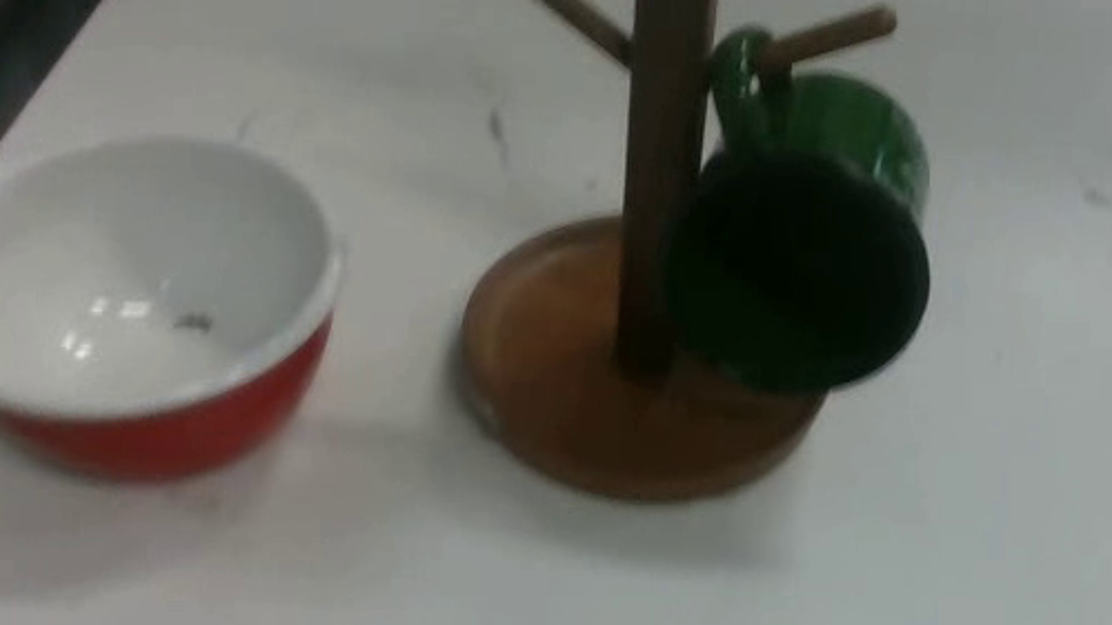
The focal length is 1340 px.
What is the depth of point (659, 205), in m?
0.468
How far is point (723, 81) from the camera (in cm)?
42.5
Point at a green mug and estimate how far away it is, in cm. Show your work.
Location: (795, 268)
Endpoints: (769, 389), (845, 76)
Size in the image = √((845 - 769)² + (389 - 76)²) = 322 px
Physical size ≈ 10.9 cm
Distance = focal length · physical size / size in the image = 1340 · 10.9 / 322 = 45.4 cm
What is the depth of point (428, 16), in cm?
71.3
